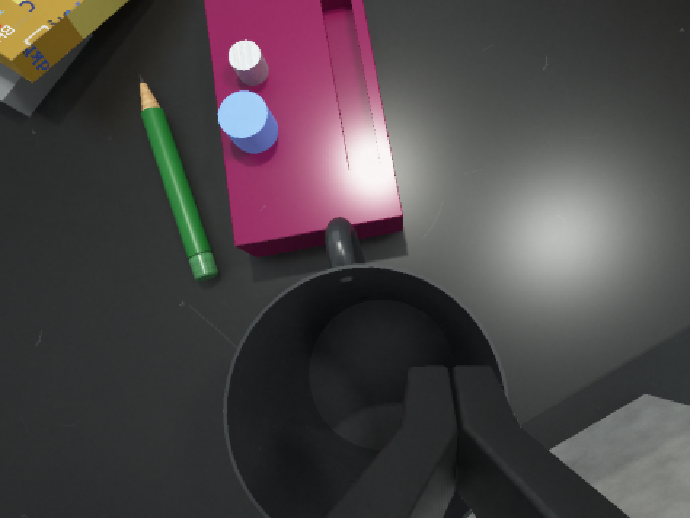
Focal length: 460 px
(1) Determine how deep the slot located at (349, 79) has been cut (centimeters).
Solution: About 0.9 cm.
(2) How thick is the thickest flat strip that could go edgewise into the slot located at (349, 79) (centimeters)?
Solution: About 1.7 cm.
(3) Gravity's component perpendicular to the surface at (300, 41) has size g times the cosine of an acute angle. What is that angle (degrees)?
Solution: About 0°.
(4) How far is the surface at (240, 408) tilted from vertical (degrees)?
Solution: About 1°.
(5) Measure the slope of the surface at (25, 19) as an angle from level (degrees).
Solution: About 12°.
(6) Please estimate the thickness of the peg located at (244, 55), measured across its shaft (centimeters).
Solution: About 1.7 cm.
